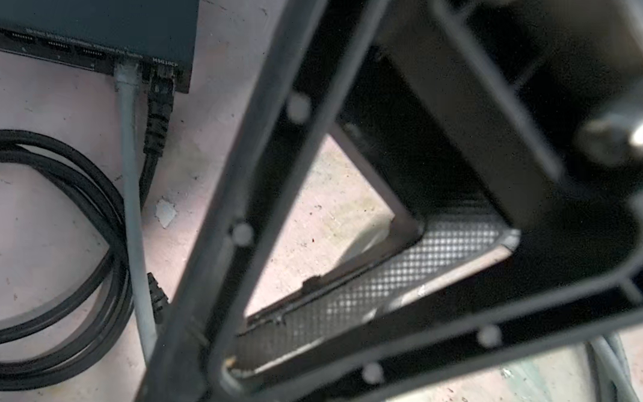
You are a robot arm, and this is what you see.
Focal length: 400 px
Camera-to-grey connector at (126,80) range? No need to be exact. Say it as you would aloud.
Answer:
eighteen centimetres
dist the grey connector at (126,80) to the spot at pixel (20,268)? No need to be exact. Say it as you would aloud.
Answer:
nine centimetres
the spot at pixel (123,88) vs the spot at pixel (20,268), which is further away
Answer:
the spot at pixel (123,88)
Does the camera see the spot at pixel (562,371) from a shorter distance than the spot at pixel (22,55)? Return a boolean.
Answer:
false
